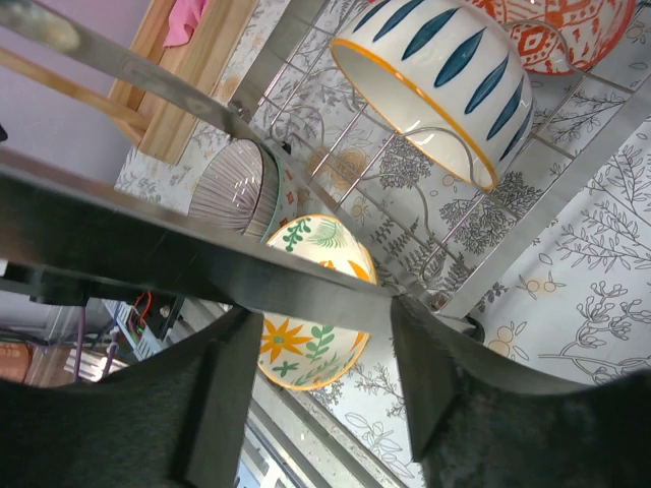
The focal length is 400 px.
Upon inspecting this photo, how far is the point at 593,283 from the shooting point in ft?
0.72

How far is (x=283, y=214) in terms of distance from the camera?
0.32 m

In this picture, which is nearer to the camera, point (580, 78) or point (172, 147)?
point (580, 78)

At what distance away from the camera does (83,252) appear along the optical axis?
8.7 cm

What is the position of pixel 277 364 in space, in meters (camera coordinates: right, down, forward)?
(-0.038, 0.084, 0.288)

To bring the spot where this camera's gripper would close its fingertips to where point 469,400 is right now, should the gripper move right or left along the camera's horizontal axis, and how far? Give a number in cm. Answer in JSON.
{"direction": "right", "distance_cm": 2.2}

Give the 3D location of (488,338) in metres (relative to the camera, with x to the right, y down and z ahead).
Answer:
(0.099, 0.056, 0.246)

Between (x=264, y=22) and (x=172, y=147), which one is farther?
(x=172, y=147)

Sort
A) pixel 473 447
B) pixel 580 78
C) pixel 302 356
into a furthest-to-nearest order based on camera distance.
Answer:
1. pixel 302 356
2. pixel 580 78
3. pixel 473 447

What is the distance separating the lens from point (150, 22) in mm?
649

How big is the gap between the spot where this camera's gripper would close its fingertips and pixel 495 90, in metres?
0.11

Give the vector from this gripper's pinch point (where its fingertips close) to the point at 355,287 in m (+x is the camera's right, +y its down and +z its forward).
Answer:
(0.011, -0.004, 0.001)

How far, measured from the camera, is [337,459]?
293 mm

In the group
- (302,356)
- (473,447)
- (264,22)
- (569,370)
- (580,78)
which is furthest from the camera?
(264,22)

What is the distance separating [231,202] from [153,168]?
0.29 metres

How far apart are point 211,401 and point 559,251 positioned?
0.733 ft

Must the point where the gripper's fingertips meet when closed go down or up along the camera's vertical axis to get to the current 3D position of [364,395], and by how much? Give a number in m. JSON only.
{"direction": "down", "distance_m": 0.089}

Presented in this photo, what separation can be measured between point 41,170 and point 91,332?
25.42 inches

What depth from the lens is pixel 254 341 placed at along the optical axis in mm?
120

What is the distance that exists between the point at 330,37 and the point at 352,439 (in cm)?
38.4

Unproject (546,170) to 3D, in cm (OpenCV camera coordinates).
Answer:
(13.6, -4.9, 24.8)

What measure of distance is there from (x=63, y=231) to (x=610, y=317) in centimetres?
24.5

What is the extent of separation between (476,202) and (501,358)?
204 millimetres

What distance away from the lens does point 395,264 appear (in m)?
0.30

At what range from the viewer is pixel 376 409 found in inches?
11.12

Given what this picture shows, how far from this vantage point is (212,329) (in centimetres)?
10.4

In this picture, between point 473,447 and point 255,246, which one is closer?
point 473,447
